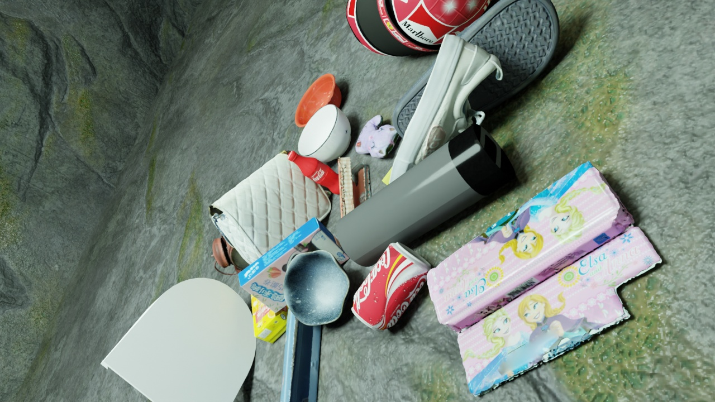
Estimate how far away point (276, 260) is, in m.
0.783
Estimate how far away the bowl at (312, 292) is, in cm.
76.2
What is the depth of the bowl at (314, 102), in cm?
108.8
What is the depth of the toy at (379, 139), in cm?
87.3
